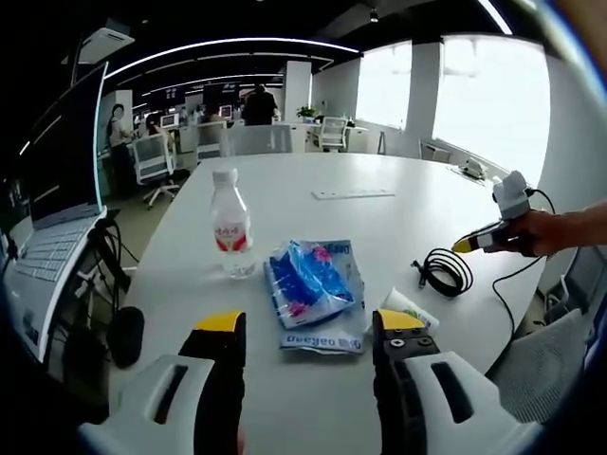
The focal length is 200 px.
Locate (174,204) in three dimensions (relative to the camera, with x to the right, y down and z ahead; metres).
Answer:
(-0.415, -0.067, 0.510)

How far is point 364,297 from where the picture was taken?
11.44 inches

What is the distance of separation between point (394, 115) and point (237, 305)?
12.979ft

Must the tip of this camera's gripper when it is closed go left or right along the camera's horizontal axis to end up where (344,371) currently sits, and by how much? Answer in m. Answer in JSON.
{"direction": "right", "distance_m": 0.044}

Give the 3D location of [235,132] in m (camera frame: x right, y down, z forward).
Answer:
(-0.420, -0.533, 0.995)

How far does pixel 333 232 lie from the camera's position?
436mm

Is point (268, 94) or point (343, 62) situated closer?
point (268, 94)

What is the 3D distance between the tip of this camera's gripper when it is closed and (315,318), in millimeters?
126

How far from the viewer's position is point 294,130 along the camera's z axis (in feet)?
9.65

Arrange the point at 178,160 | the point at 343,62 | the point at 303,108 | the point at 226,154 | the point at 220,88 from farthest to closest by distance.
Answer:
the point at 343,62, the point at 178,160, the point at 303,108, the point at 220,88, the point at 226,154

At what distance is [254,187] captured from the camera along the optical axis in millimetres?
629

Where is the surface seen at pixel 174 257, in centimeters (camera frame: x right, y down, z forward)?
(-26.8, 6.2, 32.8)

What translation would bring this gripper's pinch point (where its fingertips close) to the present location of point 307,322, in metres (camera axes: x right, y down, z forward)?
(0.000, 0.071, 0.107)

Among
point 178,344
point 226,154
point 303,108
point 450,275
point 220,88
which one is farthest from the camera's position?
point 303,108

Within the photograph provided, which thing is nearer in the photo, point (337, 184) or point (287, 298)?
point (287, 298)

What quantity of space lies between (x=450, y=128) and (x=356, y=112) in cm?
262.0

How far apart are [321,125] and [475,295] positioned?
10.698ft

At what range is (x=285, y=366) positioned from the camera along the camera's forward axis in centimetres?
19.4

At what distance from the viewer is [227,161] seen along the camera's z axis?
35.73 inches

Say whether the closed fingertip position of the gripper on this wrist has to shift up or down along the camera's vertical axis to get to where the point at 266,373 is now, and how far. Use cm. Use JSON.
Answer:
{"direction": "down", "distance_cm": 12.1}

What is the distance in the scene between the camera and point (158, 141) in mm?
1686

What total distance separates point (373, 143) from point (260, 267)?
13.212 ft

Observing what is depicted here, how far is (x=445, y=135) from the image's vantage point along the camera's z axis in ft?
7.22

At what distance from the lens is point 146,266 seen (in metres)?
0.29

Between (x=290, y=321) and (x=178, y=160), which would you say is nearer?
(x=290, y=321)

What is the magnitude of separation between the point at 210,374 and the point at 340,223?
438 mm

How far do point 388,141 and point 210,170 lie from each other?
3385 millimetres
